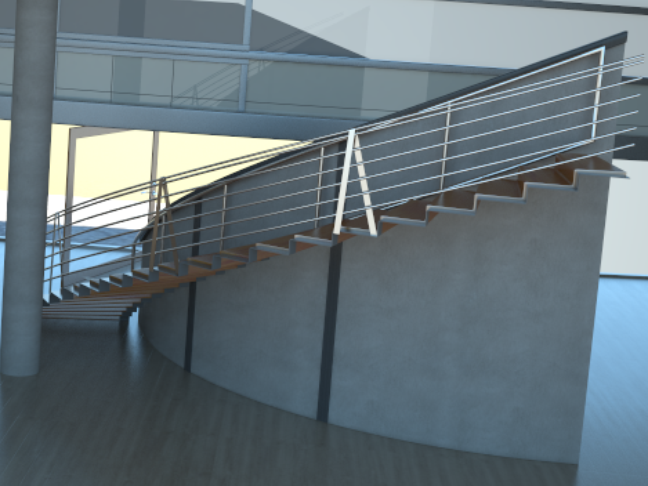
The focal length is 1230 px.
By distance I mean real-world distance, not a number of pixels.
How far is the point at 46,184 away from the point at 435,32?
6.02 m

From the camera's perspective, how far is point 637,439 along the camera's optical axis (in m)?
11.5

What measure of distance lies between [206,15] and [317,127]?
76.3 inches

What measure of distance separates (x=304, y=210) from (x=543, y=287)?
2150 millimetres

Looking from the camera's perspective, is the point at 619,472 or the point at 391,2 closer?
the point at 619,472

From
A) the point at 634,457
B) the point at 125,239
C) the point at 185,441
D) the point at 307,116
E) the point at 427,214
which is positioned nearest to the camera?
the point at 427,214

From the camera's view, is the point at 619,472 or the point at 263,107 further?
the point at 263,107

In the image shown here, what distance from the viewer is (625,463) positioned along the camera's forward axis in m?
10.8

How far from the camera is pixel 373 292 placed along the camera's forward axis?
35.1 feet

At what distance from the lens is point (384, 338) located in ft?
35.2

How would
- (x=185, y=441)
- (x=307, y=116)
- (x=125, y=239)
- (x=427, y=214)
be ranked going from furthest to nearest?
(x=125, y=239) → (x=307, y=116) → (x=185, y=441) → (x=427, y=214)

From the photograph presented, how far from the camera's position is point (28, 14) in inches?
427

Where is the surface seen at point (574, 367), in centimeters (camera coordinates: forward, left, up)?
(1052, -207, -103)

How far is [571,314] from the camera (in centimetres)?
1043

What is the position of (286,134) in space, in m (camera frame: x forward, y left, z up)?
(14.97, 0.46, 1.33)

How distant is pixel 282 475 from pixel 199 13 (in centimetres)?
697

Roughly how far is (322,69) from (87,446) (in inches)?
264

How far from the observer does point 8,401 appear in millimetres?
10837

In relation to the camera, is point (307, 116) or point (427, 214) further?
point (307, 116)

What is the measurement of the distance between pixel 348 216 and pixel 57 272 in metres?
6.16

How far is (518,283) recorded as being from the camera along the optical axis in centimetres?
1039

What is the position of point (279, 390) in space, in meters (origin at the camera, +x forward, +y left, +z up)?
(11.29, 0.41, -1.33)

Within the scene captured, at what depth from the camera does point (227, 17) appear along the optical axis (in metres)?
14.9
